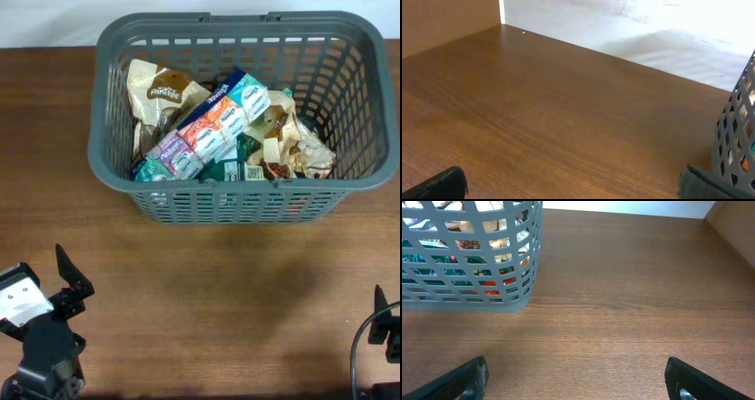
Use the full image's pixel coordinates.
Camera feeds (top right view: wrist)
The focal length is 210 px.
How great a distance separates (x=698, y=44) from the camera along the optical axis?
1.710 feet

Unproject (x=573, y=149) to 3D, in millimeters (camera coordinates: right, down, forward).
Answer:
(-8, 78, 330)

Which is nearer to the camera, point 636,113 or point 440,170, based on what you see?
point 440,170

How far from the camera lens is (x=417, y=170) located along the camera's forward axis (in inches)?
10.61

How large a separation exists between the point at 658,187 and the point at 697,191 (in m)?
0.240

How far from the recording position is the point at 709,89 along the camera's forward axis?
54.0 centimetres

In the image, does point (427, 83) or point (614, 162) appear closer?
point (614, 162)

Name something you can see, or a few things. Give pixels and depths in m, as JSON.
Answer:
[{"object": "wooden side panel", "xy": [430, 18], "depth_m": 0.509}]

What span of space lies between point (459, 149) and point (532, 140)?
0.345 ft

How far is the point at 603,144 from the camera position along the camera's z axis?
34.5 cm

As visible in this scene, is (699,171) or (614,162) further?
(614,162)

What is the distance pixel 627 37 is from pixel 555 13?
0.228 meters

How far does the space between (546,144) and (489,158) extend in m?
0.085

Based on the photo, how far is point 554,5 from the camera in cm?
62.5

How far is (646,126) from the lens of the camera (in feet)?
1.303

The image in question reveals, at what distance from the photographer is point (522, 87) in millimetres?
444

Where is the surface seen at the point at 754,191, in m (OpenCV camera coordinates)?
(0.162, 0.084, 0.189)

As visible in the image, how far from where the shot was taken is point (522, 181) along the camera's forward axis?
27.6 centimetres
